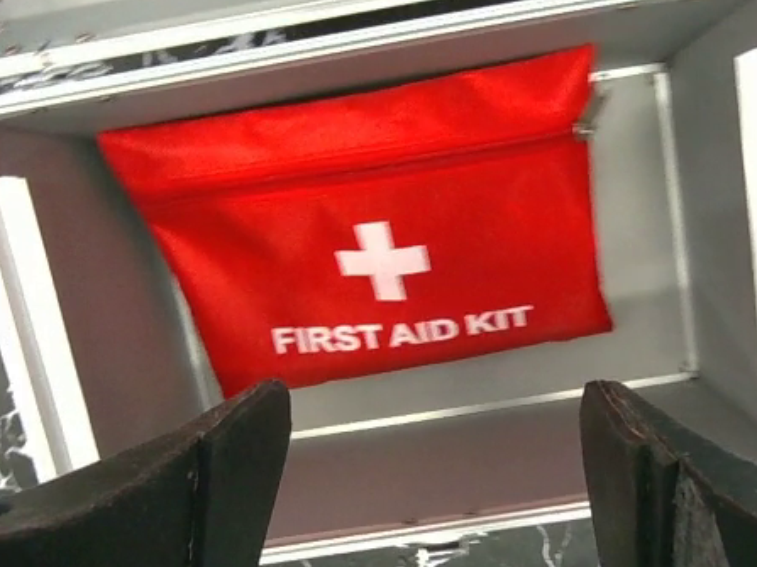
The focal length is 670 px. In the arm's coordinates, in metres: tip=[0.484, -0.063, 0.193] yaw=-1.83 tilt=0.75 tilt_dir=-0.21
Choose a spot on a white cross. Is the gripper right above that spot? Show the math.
White cross: at (385, 263)
Going straight down, the gripper lands at: (457, 314)
Error right in the picture ≈ -0.028 m
Error up in the picture ≈ 0.021 m
Picture right, in the arm's axes = (cos(yaw), sin(yaw)) = (cos(-1.83), sin(-1.83)) = (-0.256, -0.967)
Picture up, in the arm's axes = (-sin(yaw), cos(yaw)) = (0.967, -0.256)
Move = error right × picture right + error up × picture up = -0.028 × (-0.256, -0.967) + 0.021 × (0.967, -0.256) = (0.027, 0.022) m
New position = tip + move = (0.484, -0.063) + (0.027, 0.022) = (0.511, -0.041) m
Length of the move = √(0.027² + 0.022²) = 0.035 m
Lined up (within 0.02 m)? 0.035 ≥ 0.02, so no
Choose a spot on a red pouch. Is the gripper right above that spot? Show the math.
Red pouch: at (398, 225)
Going straight down, the gripper lands at: (457, 314)
Error right in the picture ≈ -0.022 m
Error up in the picture ≈ 0.037 m
Picture right, in the arm's axes = (cos(yaw), sin(yaw)) = (cos(-1.83), sin(-1.83)) = (-0.256, -0.967)
Picture up, in the arm's axes = (-sin(yaw), cos(yaw)) = (0.967, -0.256)
Move = error right × picture right + error up × picture up = -0.022 × (-0.256, -0.967) + 0.037 × (0.967, -0.256) = (0.041, 0.012) m
New position = tip + move = (0.484, -0.063) + (0.041, 0.012) = (0.525, -0.051) m
Length of the move = √(0.041² + 0.012²) = 0.043 m
Lined up (within 0.02 m)? 0.043 ≥ 0.02, so no
